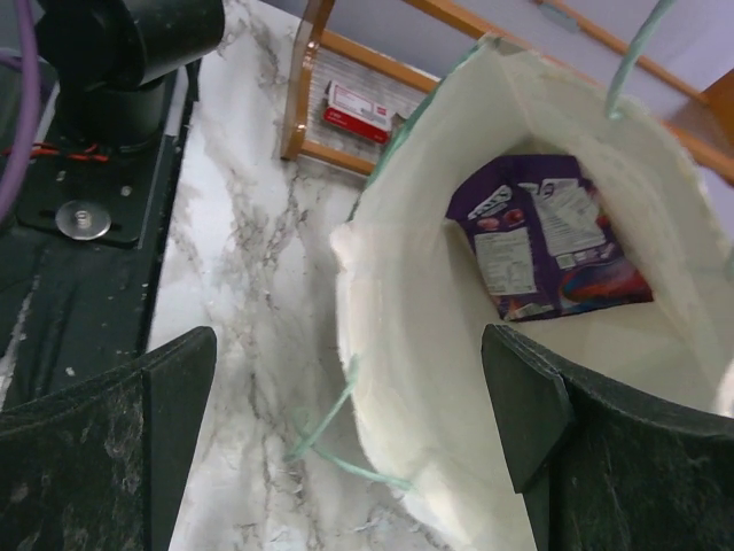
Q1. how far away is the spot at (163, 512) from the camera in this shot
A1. 10.8cm or so.

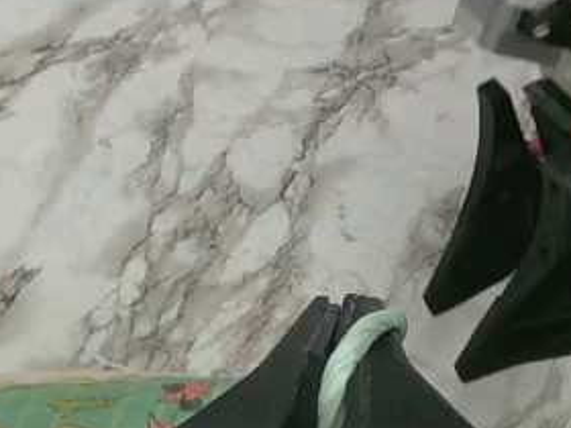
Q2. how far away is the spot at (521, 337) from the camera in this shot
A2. 35.7cm or so.

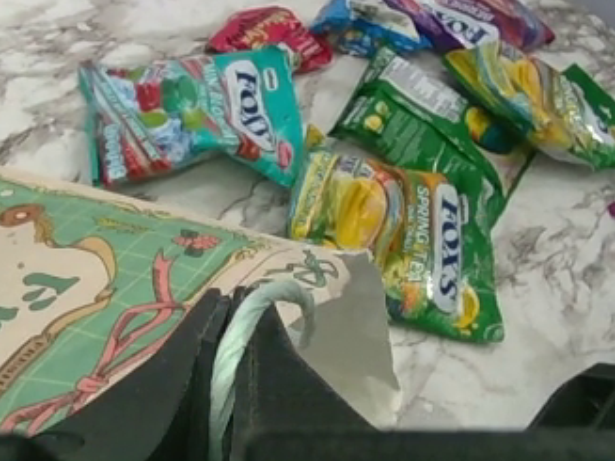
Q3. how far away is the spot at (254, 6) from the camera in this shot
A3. 67.0cm or so.

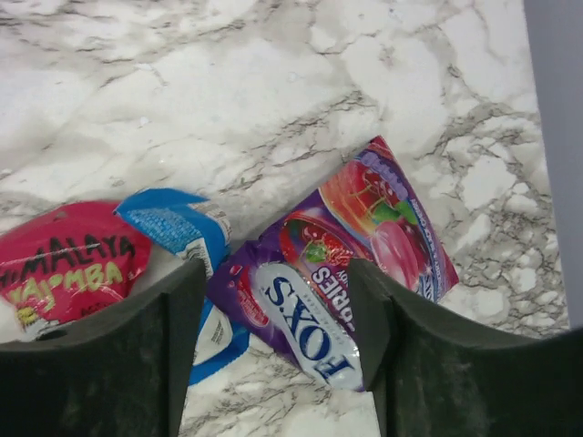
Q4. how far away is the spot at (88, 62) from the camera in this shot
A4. 20.9cm or so.

